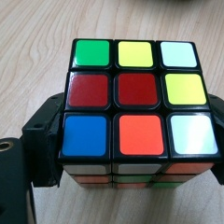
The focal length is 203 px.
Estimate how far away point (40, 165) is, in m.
0.077
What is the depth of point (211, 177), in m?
0.117
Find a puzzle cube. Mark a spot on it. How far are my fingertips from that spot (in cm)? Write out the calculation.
Where the fingertips would meet: pixel (126, 103), depth ≈ 10.8 cm
Puzzle cube: pixel (136, 104), depth ≈ 8.1 cm
Forward = object depth - fingertip depth = 8.1 - 10.8 = -2.7 cm
Right of the fingertips ≈ 0.3 cm
Down from the fingertips ≈ 0.1 cm
Total distance = √(forward² + right² + down²) = √((-2.7)² + 0.3² + 0.1²) = 2.7 cm
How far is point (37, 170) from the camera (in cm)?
7.8
